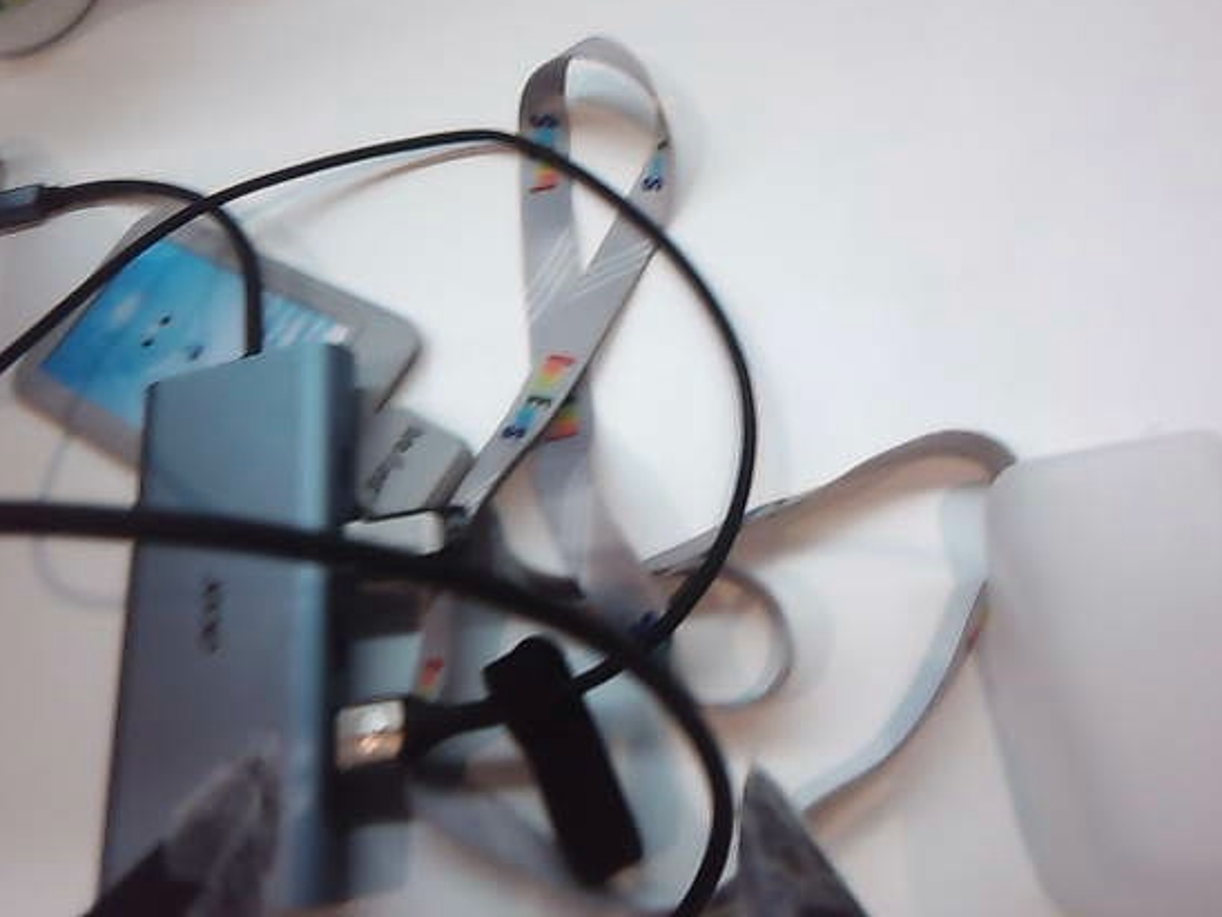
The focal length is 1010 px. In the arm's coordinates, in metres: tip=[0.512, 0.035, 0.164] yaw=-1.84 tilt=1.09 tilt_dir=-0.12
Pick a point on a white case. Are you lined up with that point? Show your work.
White case: pixel (1142, 674)
Going straight down, the gripper lands at: (709, 871)
Gap right in the image ≈ 0.078 m
Gap up in the image ≈ 0.031 m
Image right, in the arm's axes = (cos(yaw), sin(yaw)) = (cos(-1.84), sin(-1.84)) = (-0.266, -0.964)
Image up, in the arm's axes = (-sin(yaw), cos(yaw)) = (0.964, -0.266)
Move = gap right * image right + gap up * image up = 0.078 * (-0.266, -0.964) + 0.031 * (0.964, -0.266) = (0.009, -0.083) m
Target = tip + move = (0.512, 0.035) + (0.009, -0.083) = (0.521, -0.048) m
Length of the move = sqrt(0.009^2 + (-0.083)^2) = 0.083 m
Lined up (within 0.02 m)? 0.083 >= 0.02, so no
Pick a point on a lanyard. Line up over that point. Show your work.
Lanyard: pixel (583, 304)
Going straight down, the gripper lands at: (709, 871)
Gap right in the image ≈ -0.029 m
Gap up in the image ≈ 0.132 m
Image right, in the arm's axes = (cos(yaw), sin(yaw)) = (cos(-1.84), sin(-1.84)) = (-0.266, -0.964)
Image up, in the arm's axes = (-sin(yaw), cos(yaw)) = (0.964, -0.266)
Move = gap right * image right + gap up * image up = -0.029 * (-0.266, -0.964) + 0.132 * (0.964, -0.266) = (0.135, -0.007) m
Target = tip + move = (0.512, 0.035) + (0.135, -0.007) = (0.647, 0.028) m
Length of the move = sqrt(0.135^2 + (-0.007)^2) = 0.135 m
Lined up to begin with (within 0.02 m)? 0.135 >= 0.02, so no
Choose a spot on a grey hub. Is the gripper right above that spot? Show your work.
Grey hub: pixel (228, 605)
Going straight down, the gripper lands at: (709, 871)
Gap right in the image ≈ -0.102 m
Gap up in the image ≈ 0.051 m
Image right, in the arm's axes = (cos(yaw), sin(yaw)) = (cos(-1.84), sin(-1.84)) = (-0.266, -0.964)
Image up, in the arm's axes = (-sin(yaw), cos(yaw)) = (0.964, -0.266)
Move = gap right * image right + gap up * image up = -0.102 * (-0.266, -0.964) + 0.051 * (0.964, -0.266) = (0.076, 0.085) m
Target = tip + move = (0.512, 0.035) + (0.076, 0.085) = (0.588, 0.120) m
Length of the move = sqrt(0.076^2 + 0.085^2) = 0.114 m
Lined up (within 0.02 m)? 0.114 >= 0.02, so no
